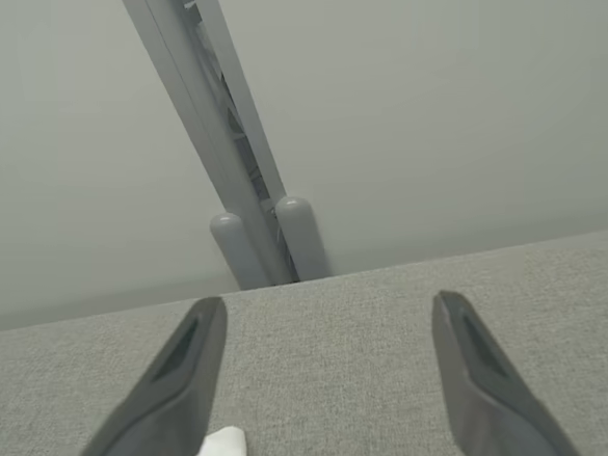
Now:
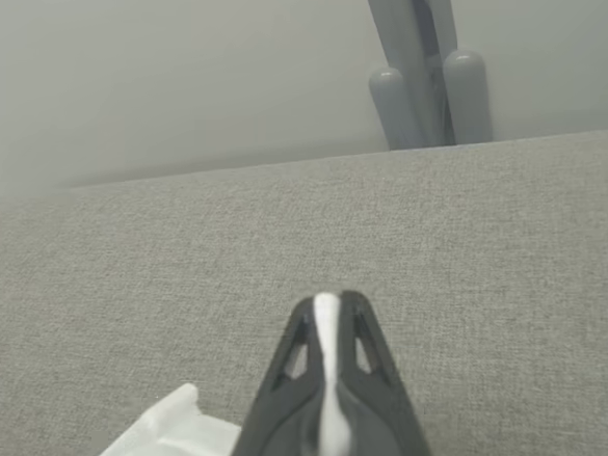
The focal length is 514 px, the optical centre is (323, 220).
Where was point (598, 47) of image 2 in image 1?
[399, 190]
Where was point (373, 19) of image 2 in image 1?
[207, 172]
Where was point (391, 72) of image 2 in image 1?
[229, 216]
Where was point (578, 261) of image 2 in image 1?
[364, 385]
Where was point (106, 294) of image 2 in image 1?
out of view
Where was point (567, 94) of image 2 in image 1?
[383, 228]
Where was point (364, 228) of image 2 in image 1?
hidden
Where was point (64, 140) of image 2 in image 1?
out of view
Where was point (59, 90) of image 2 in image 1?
out of view
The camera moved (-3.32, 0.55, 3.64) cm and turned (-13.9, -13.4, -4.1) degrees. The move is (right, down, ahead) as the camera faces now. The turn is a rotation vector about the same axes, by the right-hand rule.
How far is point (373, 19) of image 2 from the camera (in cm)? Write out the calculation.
In image 1: (207, 172)
Lens distortion: small
With the camera's turn undone = (207, 172) rotated by (13.9, 13.4, 4.1) degrees = (335, 39)
Disparity in x = 335 - 373 = -38 px
Pixels from centre = 335 - 323 = 12 px
Depth = (focal length · move right - pixels from centre · move ahead) / disparity = (514 · (-3.32) - 12 · 3.64) / (-38) = (-1706.48 - 43.68) / (-38) = -1750.16 / (-38) = 46.1 cm
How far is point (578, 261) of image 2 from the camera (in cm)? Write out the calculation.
In image 1: (364, 385)
Lens distortion: small
With the camera's turn undone = (364, 385) rotated by (13.9, 13.4, 4.1) degrees = (477, 266)
Disparity in x = 477 - 578 = -101 px
Pixels from centre = 477 - 323 = 154 px
Depth = (focal length · move right - pixels from centre · move ahead) / disparity = (514 · (-3.32) - 154 · 3.64) / (-101) = (-1706.48 - 560.56) / (-101) = -2267.04 / (-101) = 22.4 cm
